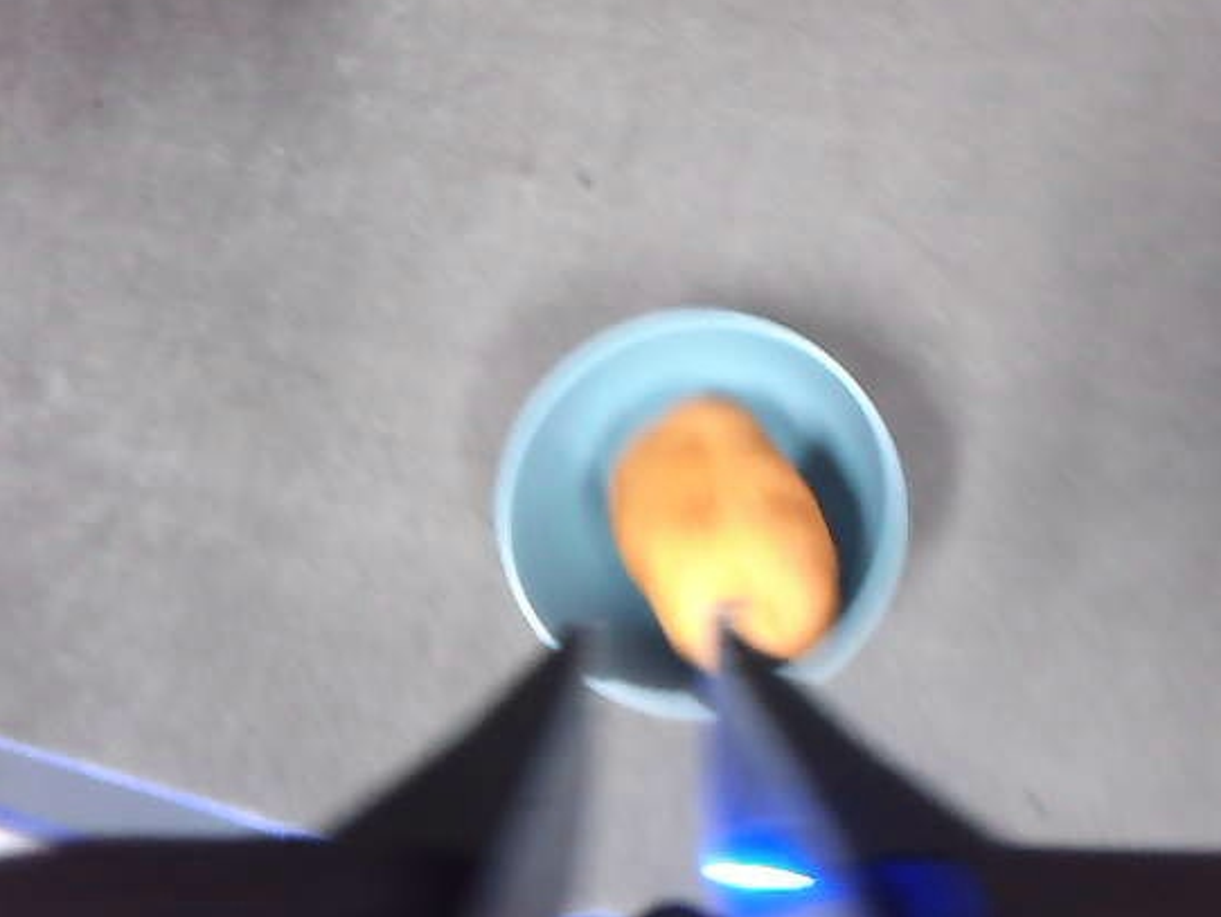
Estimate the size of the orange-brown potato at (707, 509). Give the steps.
True size ~ 8.3 cm
Edges: (657, 424), (794, 657)
Size in pixels = sqrt((794 - 657)**2 + (657 - 424)**2) = 270 px
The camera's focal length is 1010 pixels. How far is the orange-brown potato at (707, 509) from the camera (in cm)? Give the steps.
Depth = focal length * true size / size in pixels = 1010 * 8.3 / 270 = 31.0 cm
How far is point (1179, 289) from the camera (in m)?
0.346
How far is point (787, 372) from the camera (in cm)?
32.3
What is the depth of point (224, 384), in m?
0.394
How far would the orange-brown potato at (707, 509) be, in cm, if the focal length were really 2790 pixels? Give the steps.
Depth = focal length * true size / size in pixels = 2790 * 8.3 / 270 = 85.8 cm
